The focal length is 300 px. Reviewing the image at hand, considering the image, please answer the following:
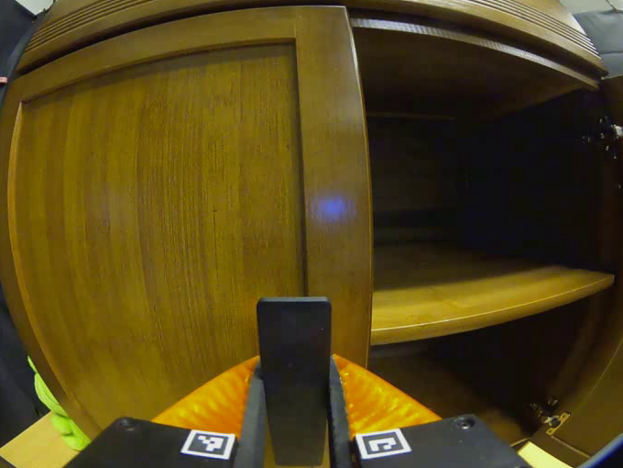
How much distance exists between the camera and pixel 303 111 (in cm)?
13.2

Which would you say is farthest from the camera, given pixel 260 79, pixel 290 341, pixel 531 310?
pixel 531 310

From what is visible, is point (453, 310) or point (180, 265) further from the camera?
point (453, 310)

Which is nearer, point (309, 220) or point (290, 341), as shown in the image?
point (290, 341)

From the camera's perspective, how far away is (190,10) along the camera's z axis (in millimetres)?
117

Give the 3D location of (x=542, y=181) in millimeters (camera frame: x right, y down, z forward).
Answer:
(293, -70, 279)

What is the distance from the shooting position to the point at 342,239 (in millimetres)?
140

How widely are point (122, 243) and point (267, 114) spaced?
114 mm

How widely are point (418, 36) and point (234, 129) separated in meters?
0.144

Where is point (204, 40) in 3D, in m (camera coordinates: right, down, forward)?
(-0.059, -0.124, 0.124)

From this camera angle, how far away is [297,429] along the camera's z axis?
11.0cm

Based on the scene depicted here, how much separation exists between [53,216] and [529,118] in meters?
0.507

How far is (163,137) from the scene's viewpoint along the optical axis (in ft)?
0.443

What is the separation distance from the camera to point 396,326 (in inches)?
6.59

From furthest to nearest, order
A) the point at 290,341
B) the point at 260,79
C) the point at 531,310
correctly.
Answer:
the point at 531,310 > the point at 260,79 > the point at 290,341

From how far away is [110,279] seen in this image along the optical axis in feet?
0.473

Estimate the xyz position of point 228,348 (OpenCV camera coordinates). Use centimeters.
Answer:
(-4.6, 7.4, 15.1)

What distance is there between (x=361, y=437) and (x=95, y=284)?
172mm

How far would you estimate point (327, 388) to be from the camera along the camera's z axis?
4.26 inches

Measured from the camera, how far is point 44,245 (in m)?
0.139

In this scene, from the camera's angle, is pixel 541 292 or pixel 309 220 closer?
pixel 309 220

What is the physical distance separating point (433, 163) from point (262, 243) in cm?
44.4

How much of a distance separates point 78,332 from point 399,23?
12.79 inches
